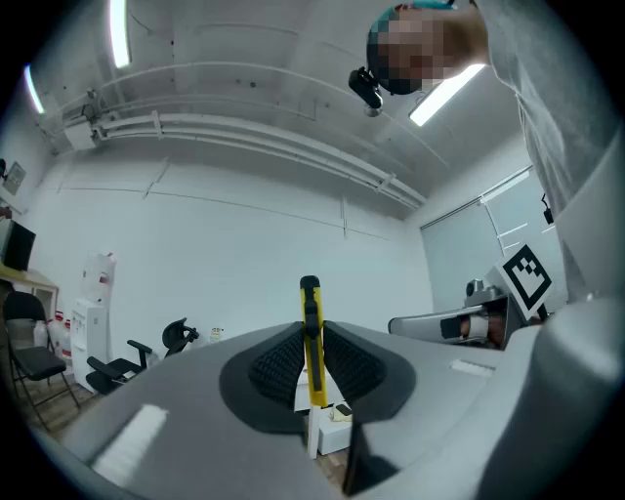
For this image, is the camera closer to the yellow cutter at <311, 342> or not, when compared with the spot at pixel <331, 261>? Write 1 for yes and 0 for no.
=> 1
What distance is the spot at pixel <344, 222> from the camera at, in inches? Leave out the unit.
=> 78.2
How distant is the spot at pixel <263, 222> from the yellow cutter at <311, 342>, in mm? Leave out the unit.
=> 1595
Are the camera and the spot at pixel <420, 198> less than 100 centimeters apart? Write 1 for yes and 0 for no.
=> 0
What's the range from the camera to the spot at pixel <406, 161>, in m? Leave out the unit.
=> 2.404
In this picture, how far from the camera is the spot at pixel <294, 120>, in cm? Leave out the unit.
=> 181.9
